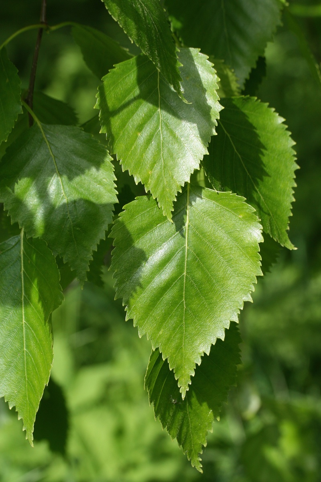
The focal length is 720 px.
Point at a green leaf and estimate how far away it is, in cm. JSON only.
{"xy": [185, 270], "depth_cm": 18.4}
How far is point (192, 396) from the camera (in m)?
0.192
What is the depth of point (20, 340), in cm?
18.5
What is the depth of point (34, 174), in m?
0.187
